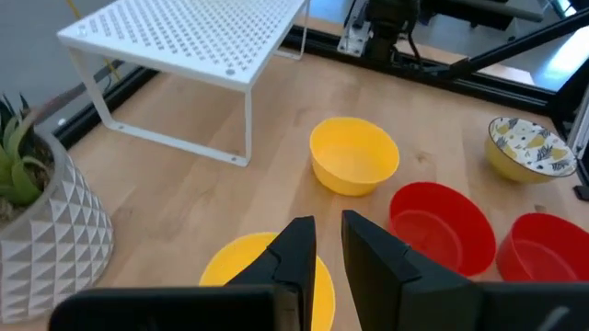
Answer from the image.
If you measured from the camera, would the surface at [83, 243] or the surface at [263, 53] be closer? Format: JSON Answer: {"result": "surface at [83, 243]"}
Give me the depth of the surface at [309, 181]. Use inches. Format: JSON Answer: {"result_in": 15.8}
Let me know the depth of the surface at [56, 231]. Use inches. Format: JSON Answer: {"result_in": 8.6}
Please tell me the depth of the surface at [171, 244] as seen from the camera. Use inches. Format: JSON Answer: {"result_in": 12.6}
Farther one, the surface at [352, 102] or the surface at [147, 244]? Format: JSON Answer: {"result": "surface at [352, 102]"}
Measure how far the surface at [352, 102] and the surface at [171, 244] are from each other. Use inches. Format: JSON Answer: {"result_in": 14.6}
